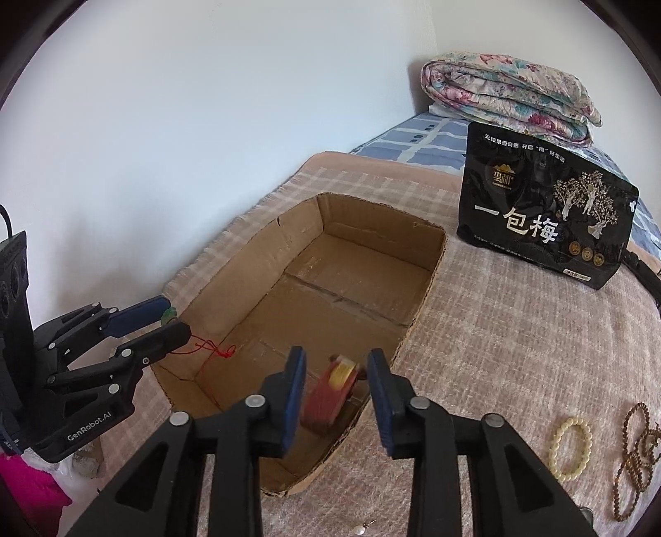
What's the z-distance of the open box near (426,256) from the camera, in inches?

9.9

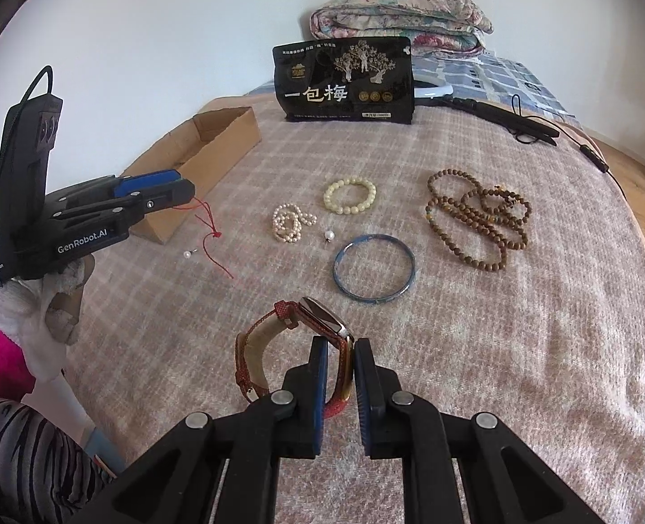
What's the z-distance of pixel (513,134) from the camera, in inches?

13.7

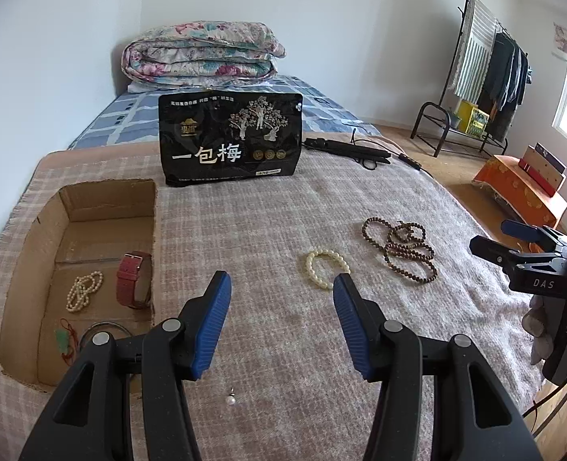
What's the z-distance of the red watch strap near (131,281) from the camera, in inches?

7.4

